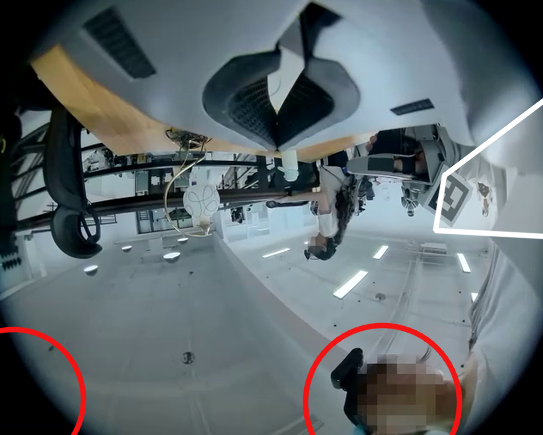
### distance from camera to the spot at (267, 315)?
approx. 1.18 metres

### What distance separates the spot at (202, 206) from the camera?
approx. 0.40 metres

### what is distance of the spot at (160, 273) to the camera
approx. 3.40 metres

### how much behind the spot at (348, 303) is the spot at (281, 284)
approx. 1.12 metres

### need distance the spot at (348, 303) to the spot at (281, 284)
approx. 1.95 metres

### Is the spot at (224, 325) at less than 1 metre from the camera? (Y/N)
N

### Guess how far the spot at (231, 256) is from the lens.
approx. 2.96 metres

